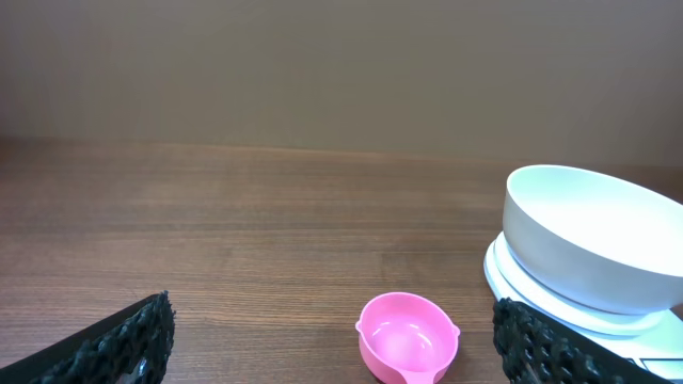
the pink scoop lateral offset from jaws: 56mm right
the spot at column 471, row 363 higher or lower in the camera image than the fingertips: lower
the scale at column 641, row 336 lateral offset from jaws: 243mm right
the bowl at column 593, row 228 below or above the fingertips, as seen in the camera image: above
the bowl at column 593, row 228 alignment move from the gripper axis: 266mm right, then 121mm down
